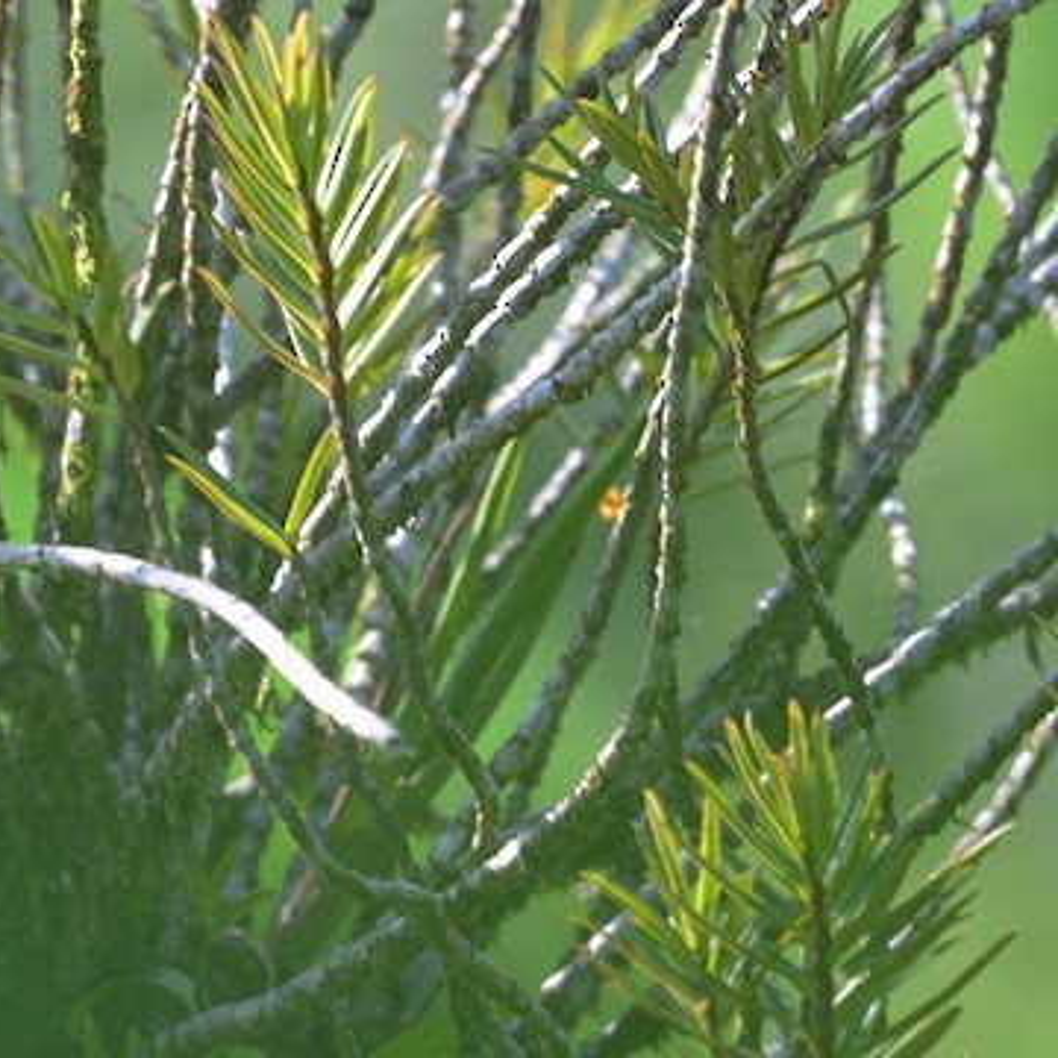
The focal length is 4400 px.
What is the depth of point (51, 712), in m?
1.53
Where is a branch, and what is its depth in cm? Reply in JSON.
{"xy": [136, 580], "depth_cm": 124.9}
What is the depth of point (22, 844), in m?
1.58
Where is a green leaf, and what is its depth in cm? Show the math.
Position in the image: (224, 495)
Endpoints: (157, 430), (292, 556)
Size in pixels = √((292 − 157)² + (556 − 430)²) = 185 px
Real size ≈ 5.5 cm
Depth = focal length × real size ÷ size in pixels = 4400 × 5.5 ÷ 185 = 130.8 cm
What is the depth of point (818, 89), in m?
1.32
